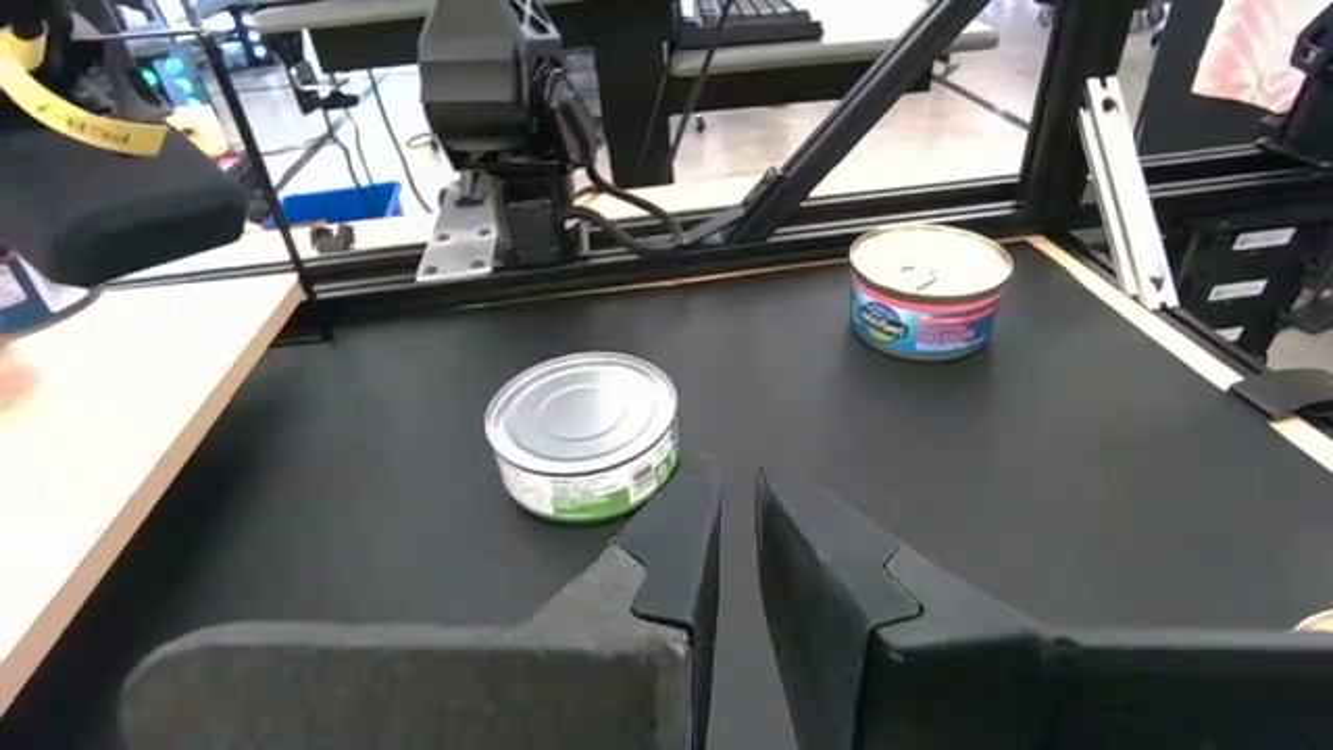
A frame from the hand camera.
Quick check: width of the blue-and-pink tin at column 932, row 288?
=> 7.8 centimeters
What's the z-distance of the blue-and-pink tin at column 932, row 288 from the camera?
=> 35.3 centimeters
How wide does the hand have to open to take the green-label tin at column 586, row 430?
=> 8.3 centimeters
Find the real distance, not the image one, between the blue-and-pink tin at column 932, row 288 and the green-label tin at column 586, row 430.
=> 19.7 centimeters
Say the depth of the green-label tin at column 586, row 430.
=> 29.2 centimeters
